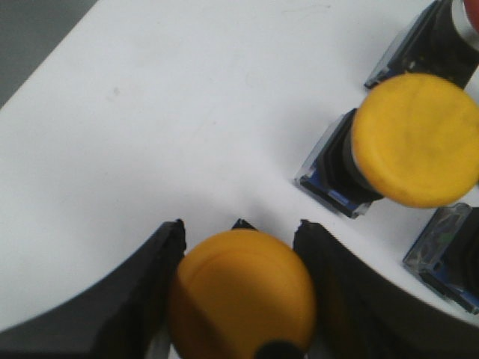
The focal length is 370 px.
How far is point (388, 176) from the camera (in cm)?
9.9
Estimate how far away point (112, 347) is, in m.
0.063
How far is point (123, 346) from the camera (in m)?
0.068
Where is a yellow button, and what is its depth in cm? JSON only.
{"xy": [415, 137], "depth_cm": 10.1}
